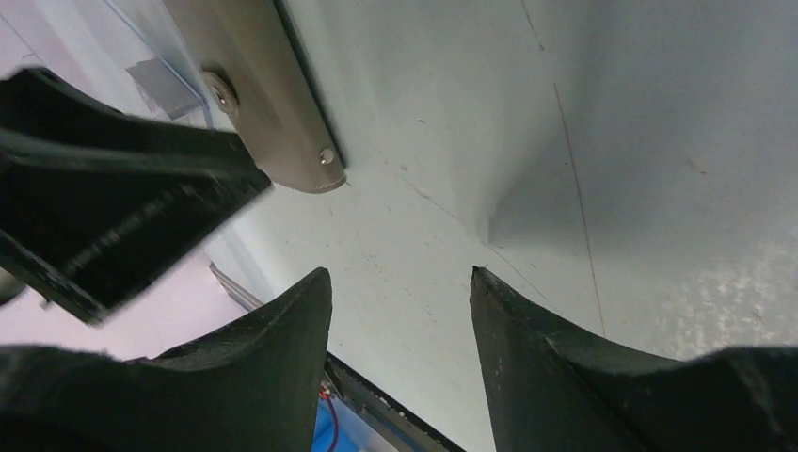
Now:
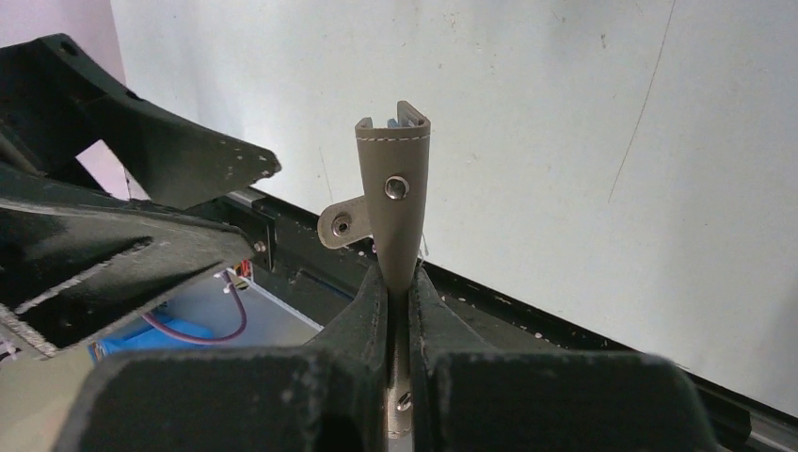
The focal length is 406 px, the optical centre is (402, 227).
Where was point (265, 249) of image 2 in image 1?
[332, 382]
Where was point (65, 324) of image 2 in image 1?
moved
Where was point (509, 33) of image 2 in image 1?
[431, 289]
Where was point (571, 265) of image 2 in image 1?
out of view
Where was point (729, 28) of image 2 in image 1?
hidden
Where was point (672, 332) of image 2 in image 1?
out of view
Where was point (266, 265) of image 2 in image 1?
[338, 393]
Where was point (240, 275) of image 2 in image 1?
[324, 390]
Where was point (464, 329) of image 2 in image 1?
on the gripper
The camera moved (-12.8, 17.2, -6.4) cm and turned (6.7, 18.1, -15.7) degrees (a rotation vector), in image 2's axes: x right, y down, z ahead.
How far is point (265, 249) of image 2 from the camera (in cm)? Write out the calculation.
Match in image 1: (332, 382)
Lens distortion: small
Without the rotation = (332, 382) rotated by (-6.7, -18.1, 15.7) degrees = (123, 415)
Parallax in y = 415 - 249 = 166 px
Pixels from centre = 415 - 227 = 188 px
Depth = (focal length * move down - pixels from centre * move ahead) / parallax = (406 * 17.2 - 188 * (-6.4)) / 166 = (6983.2 - (-1203.2)) / 166 = 8186.4 / 166 = 49.3 cm
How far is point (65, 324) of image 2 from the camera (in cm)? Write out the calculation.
Match in image 1: it moved, so can't triangulate
Depth: about 15.1 cm
